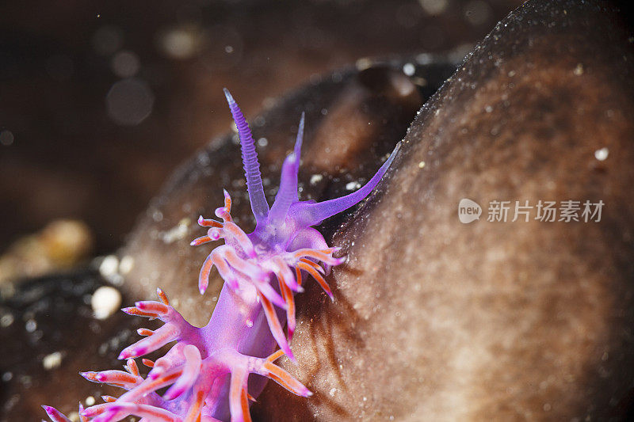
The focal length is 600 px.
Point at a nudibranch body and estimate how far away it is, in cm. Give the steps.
Position in the image: (237, 308)
Edges: (151, 420), (396, 149)
Span in pixels = √((396 − 151)² + (420 − 149)²) = 365 px
Real span ≈ 1.7 cm
Depth = focal length × real span / span in pixels = 600 × 1.7 / 365 = 2.8 cm
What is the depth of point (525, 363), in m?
0.02
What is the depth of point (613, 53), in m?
0.03
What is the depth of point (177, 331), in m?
0.03
